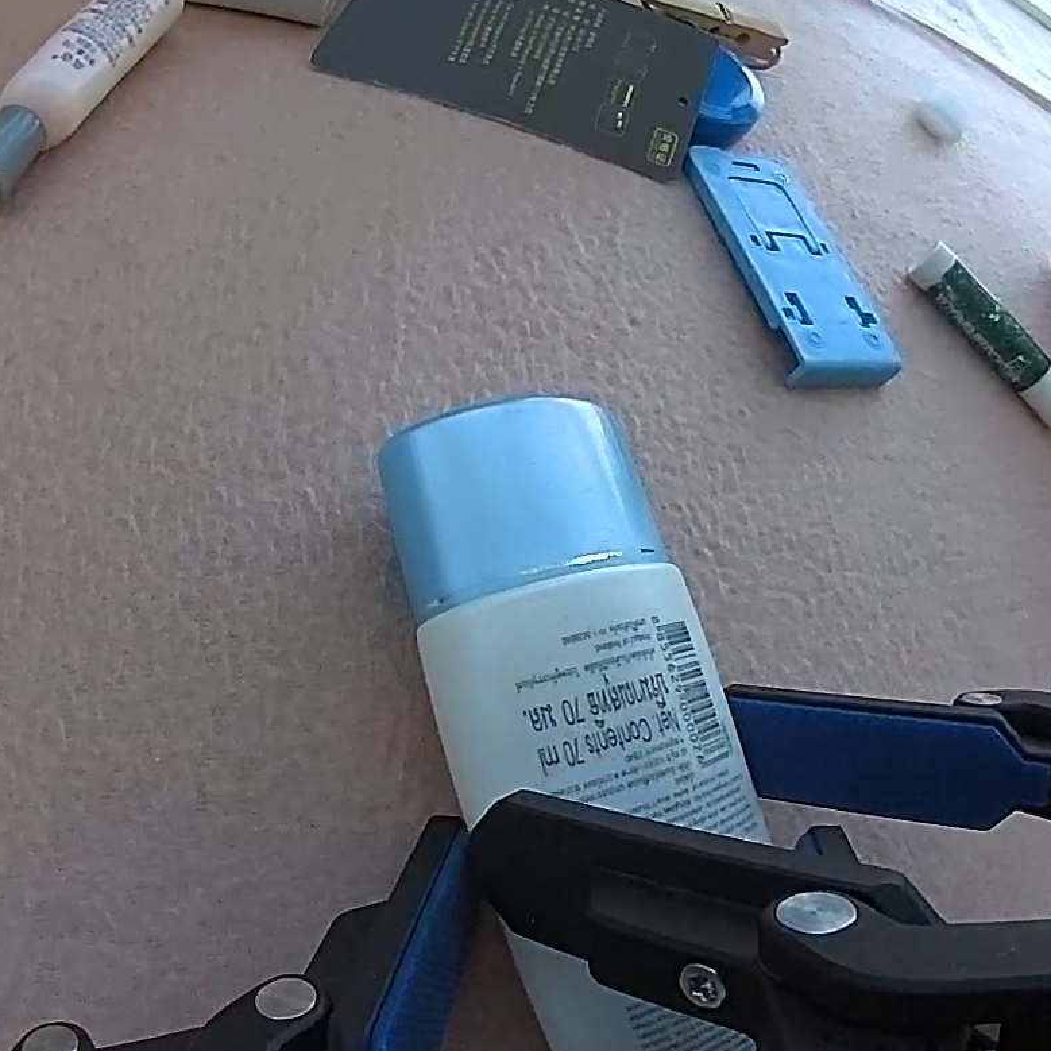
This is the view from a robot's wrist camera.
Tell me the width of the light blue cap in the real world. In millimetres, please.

38 mm.

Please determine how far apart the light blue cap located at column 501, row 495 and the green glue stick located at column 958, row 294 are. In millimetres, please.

176 mm.

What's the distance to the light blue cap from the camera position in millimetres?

116 mm.

